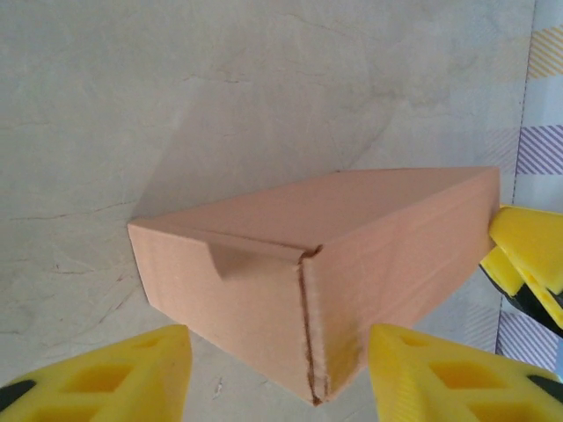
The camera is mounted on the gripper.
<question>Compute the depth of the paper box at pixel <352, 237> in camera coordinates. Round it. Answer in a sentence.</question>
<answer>The camera's distance to the paper box at pixel <352, 237> comes out to 4 in.</answer>
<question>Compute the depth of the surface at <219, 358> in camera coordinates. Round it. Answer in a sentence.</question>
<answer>The camera's distance to the surface at <219, 358> comes out to 7 in.</answer>
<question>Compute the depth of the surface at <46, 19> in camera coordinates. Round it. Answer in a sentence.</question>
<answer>The camera's distance to the surface at <46, 19> comes out to 5 in.</answer>
